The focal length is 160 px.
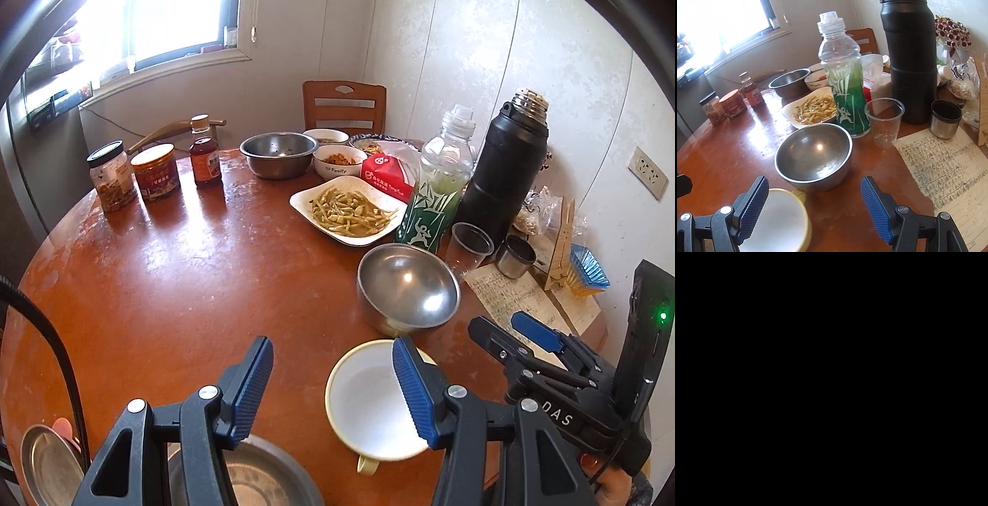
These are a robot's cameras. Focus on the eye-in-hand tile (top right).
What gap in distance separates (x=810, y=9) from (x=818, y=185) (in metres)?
1.402

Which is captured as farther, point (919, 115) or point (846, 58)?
point (919, 115)

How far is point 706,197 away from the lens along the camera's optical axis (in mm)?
248

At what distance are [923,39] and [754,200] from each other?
0.299m

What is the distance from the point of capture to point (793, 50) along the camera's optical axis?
124.1 cm

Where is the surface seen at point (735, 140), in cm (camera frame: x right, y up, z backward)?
(-30.0, -4.2, -41.4)

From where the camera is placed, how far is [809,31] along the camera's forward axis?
1.171 m

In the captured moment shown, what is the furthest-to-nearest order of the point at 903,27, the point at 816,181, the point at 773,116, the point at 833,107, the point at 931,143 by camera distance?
the point at 773,116
the point at 833,107
the point at 931,143
the point at 903,27
the point at 816,181

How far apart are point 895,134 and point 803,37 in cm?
128.1

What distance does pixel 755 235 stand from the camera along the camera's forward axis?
164 millimetres

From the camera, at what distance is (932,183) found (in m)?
0.190

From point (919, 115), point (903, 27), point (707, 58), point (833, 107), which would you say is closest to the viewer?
point (903, 27)

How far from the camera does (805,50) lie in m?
1.263

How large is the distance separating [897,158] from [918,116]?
10.6 cm

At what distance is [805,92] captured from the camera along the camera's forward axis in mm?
546

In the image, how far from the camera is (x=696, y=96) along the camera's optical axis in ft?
2.986

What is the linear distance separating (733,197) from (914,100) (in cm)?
40.9

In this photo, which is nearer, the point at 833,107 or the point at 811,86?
the point at 833,107

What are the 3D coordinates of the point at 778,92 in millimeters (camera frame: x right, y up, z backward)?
(-191, 122, -524)

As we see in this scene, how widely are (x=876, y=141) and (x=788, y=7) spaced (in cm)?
134.4

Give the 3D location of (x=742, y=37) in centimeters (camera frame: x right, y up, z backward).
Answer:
(-81.8, 87.1, -110.9)

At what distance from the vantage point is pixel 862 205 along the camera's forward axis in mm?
197

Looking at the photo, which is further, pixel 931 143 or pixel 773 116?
pixel 773 116
